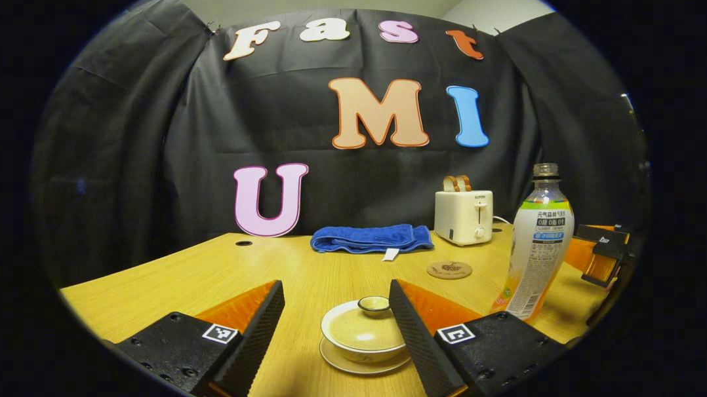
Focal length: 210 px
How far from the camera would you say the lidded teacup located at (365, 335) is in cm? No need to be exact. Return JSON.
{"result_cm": 12}
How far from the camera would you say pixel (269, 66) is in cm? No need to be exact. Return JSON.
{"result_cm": 67}
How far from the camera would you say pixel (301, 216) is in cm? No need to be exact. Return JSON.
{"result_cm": 71}
